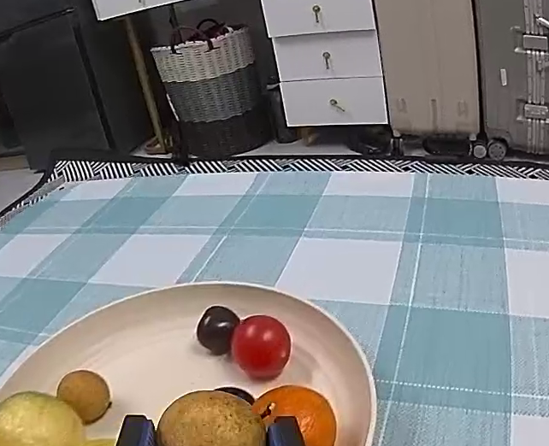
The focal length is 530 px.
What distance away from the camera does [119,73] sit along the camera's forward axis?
2.334 metres

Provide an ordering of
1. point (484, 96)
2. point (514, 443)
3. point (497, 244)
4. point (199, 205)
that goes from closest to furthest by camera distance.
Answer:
point (514, 443), point (497, 244), point (199, 205), point (484, 96)

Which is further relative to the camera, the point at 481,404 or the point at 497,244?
the point at 497,244

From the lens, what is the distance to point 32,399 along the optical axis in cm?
21.0

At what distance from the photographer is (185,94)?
217.6 cm

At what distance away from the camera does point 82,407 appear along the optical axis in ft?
0.798

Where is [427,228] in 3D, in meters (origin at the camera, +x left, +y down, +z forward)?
(-0.121, 0.002, 0.403)

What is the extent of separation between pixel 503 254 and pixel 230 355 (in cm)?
21.2

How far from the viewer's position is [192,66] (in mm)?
2091

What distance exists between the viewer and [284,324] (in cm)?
29.3

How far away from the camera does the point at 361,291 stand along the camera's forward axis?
33.7 centimetres

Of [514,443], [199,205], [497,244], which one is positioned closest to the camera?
[514,443]

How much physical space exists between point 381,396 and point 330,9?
1914 millimetres

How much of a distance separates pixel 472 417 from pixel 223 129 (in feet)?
6.856

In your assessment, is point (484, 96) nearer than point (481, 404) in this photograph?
No

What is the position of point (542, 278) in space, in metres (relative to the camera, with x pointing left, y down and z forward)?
(-0.185, 0.031, 0.326)

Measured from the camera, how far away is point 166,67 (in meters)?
2.165

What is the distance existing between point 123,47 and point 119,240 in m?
2.138

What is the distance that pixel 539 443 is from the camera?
20.9 centimetres

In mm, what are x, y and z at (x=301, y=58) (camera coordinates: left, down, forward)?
(-121, -673, 2071)

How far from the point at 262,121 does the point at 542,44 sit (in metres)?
1.258

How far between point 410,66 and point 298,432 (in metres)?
2.051

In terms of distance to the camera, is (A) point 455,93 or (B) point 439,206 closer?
(B) point 439,206
